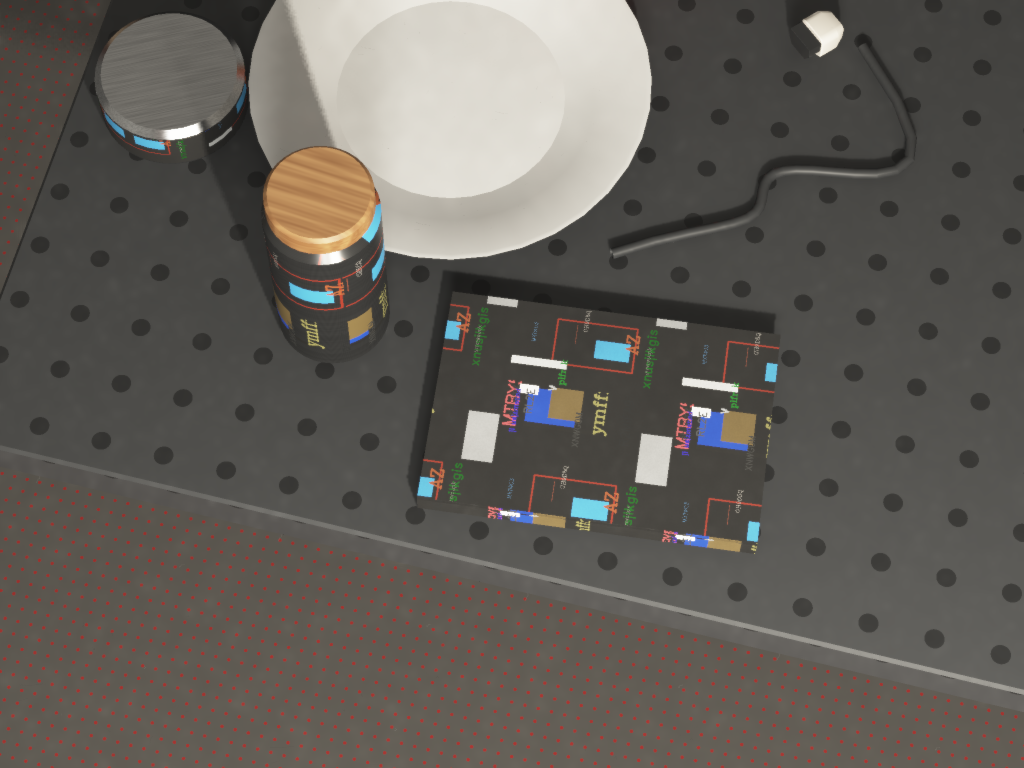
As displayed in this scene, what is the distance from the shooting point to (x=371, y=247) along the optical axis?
51.60 inches

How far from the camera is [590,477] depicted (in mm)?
1368

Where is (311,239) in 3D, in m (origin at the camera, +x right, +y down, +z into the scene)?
(-0.100, -0.072, 1.282)

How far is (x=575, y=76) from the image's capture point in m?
1.48

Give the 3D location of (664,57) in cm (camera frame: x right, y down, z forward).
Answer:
(8.9, -19.0, 149.4)

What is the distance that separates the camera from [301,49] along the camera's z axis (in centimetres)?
147.9

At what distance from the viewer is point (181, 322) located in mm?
1420

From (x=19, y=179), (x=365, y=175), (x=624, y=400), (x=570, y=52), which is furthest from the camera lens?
(x=19, y=179)

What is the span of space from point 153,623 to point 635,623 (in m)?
0.38

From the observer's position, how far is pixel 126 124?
4.708 ft

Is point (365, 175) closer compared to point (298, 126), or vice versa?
point (365, 175)

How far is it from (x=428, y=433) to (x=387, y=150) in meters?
0.18

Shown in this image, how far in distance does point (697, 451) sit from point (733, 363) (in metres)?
0.06

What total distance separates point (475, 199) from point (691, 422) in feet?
0.60

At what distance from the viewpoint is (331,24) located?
1490mm

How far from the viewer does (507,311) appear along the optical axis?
141.0cm

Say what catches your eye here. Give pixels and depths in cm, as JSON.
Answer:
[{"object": "plate", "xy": [459, 109], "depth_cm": 147.4}, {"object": "book", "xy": [601, 422], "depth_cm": 138.2}]
